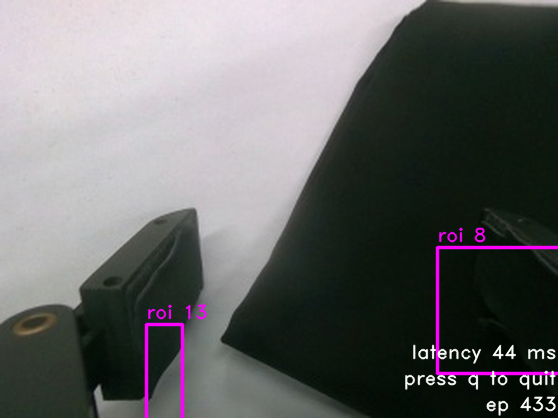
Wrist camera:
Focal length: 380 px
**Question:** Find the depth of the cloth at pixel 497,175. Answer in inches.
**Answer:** 4.4 in

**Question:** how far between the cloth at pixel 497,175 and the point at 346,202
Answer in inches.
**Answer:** 2.0 in

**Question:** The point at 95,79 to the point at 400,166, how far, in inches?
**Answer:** 4.2 in

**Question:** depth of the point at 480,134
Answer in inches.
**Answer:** 4.7 in

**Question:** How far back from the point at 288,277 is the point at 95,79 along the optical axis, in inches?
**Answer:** 1.6 in

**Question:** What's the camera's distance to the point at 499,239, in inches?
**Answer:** 3.3 in

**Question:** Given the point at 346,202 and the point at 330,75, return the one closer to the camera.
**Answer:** the point at 346,202

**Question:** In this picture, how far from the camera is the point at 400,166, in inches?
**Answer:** 4.3 in

